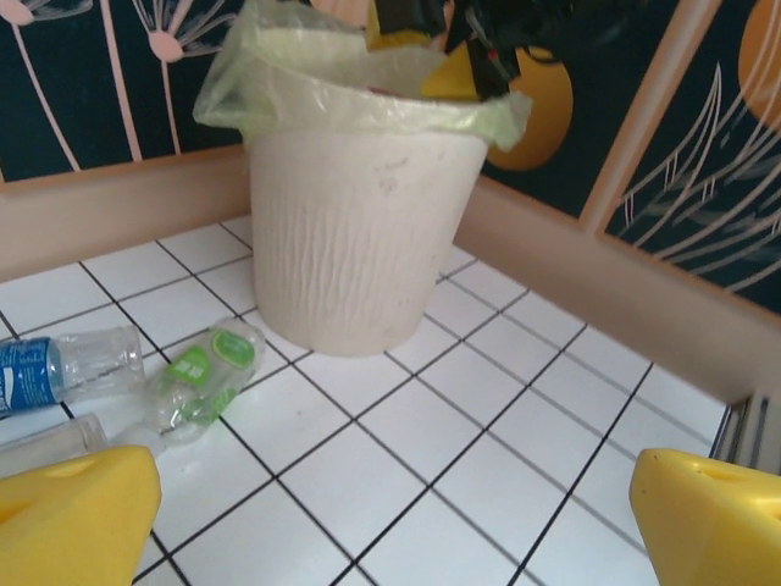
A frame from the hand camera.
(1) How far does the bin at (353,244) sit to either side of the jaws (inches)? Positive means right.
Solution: -1.4
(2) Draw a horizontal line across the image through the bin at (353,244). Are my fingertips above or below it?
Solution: below
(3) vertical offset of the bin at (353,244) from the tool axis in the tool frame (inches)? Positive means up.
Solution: -3.3
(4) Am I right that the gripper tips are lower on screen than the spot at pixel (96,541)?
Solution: no
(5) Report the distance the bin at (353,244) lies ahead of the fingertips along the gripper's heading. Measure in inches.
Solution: 13.8
